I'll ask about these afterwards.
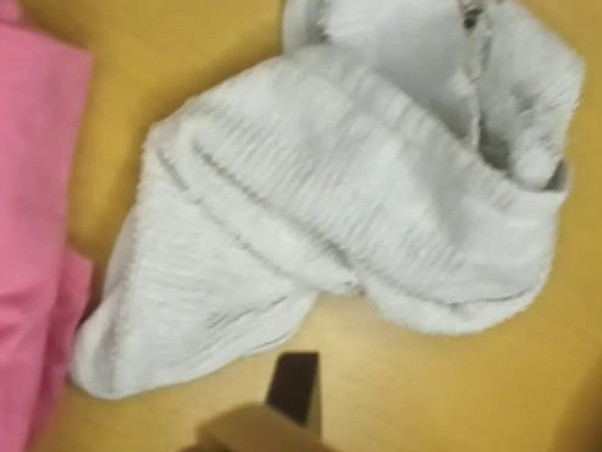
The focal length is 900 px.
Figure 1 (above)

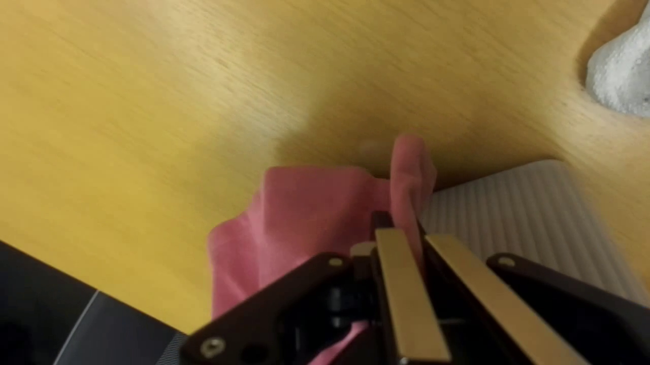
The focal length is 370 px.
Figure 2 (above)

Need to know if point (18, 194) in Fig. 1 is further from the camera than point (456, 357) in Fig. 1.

no

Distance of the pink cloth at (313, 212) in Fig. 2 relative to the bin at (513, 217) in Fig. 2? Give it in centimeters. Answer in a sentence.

My estimate is 10.3 cm.

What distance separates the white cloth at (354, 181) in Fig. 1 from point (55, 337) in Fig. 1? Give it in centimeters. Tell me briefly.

Close to 14.6 cm.

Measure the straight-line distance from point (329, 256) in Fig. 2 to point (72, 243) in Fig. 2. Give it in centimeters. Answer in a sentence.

The distance is about 45.2 cm.

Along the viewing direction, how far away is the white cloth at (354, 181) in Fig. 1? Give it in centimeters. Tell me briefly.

About 38.4 cm.

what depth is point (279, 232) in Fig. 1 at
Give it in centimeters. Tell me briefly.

About 40.4 cm.

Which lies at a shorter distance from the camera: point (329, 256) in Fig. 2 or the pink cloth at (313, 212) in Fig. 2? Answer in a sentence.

Point (329, 256) in Fig. 2 is nearer.

